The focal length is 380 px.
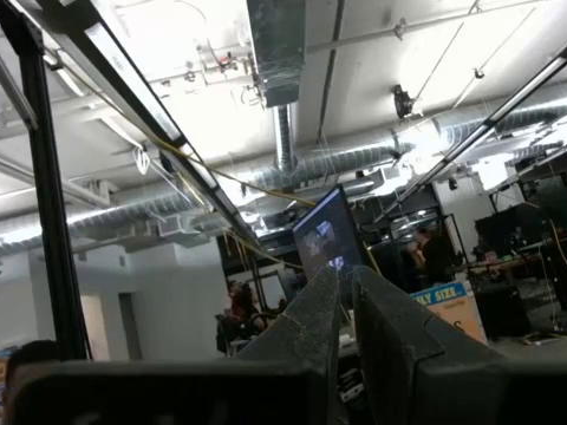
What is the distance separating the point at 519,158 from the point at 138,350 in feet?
19.537

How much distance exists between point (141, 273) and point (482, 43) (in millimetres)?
5236

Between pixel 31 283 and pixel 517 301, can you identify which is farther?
pixel 31 283

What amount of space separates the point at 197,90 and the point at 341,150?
2.128 metres

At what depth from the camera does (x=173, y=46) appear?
2.703 m

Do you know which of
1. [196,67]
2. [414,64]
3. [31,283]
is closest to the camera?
[196,67]

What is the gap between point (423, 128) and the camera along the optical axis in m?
4.773

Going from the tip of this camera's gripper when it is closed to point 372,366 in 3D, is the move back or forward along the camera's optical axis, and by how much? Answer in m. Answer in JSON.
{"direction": "back", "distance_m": 0.022}

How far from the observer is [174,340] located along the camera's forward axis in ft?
17.748

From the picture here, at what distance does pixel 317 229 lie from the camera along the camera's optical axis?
57.93 inches

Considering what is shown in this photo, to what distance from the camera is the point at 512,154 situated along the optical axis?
5.232 m

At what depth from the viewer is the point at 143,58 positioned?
2740 millimetres

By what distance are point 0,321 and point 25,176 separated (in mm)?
1817

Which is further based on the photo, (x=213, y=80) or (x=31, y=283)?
(x=31, y=283)

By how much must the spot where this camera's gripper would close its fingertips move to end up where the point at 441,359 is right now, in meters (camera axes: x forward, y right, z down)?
(-0.052, 0.005, 0.003)

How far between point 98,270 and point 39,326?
1145 mm

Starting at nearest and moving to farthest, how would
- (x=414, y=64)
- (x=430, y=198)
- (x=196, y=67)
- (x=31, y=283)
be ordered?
1. (x=196, y=67)
2. (x=414, y=64)
3. (x=31, y=283)
4. (x=430, y=198)

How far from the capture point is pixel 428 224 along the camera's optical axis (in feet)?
17.694

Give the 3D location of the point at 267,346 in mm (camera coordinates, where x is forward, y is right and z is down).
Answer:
(62, -2, 22)

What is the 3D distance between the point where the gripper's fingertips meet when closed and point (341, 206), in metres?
1.116

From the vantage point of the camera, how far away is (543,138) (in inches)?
200.34

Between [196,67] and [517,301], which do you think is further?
[517,301]

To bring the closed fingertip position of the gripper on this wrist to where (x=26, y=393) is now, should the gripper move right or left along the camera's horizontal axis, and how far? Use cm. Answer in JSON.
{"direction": "left", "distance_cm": 4.1}

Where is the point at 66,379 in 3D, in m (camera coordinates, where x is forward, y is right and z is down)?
(0.035, -0.019, 0.015)

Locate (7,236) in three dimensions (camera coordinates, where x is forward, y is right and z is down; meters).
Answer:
(4.351, -2.989, 0.264)

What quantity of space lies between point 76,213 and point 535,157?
6022 mm

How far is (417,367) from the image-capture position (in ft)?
0.192
